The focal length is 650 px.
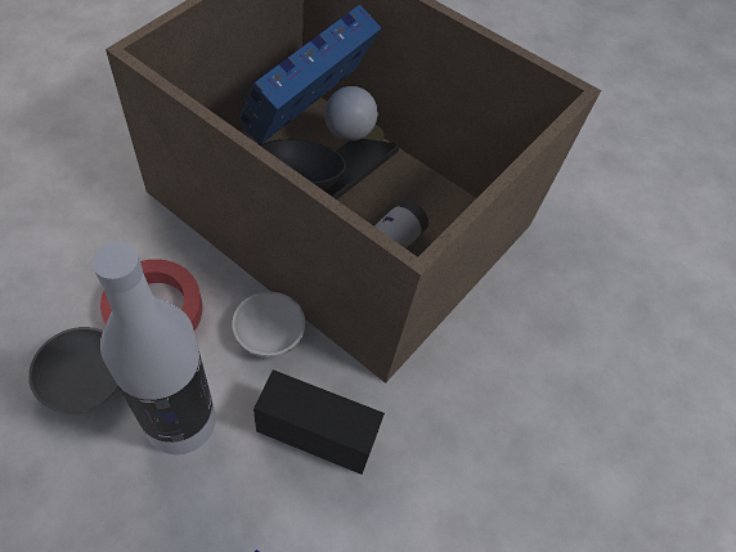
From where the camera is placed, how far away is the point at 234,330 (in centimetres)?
70.3

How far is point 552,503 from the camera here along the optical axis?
2.186 feet

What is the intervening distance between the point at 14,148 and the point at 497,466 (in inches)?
28.94

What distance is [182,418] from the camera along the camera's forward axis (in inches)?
22.65

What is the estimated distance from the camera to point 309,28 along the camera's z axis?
0.876 metres

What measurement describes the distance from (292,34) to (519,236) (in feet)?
1.307

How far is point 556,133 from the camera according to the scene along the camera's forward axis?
641 millimetres

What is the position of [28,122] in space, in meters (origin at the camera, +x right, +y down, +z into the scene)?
(-0.472, -0.214, 0.874)

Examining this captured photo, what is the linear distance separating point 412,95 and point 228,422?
0.460 metres

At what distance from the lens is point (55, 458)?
63.1 centimetres

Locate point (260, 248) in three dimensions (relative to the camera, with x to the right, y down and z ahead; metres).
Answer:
(-0.119, -0.030, 0.709)

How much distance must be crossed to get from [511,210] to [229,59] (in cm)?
38.9

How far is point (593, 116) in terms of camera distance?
0.987 metres

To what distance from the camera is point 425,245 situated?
0.825 metres

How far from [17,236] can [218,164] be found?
12.48 inches

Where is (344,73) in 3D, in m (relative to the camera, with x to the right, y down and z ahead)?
(-0.030, -0.248, 0.811)

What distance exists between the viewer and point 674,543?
2.162 feet
